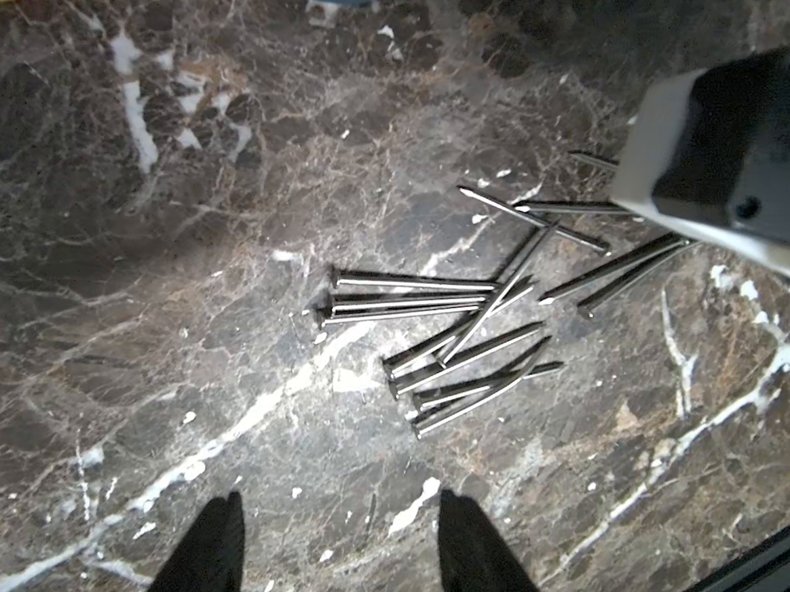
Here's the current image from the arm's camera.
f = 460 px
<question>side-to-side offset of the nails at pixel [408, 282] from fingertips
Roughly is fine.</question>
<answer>right: 25 mm</answer>
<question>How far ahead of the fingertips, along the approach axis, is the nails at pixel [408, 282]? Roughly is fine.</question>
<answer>about 91 mm</answer>
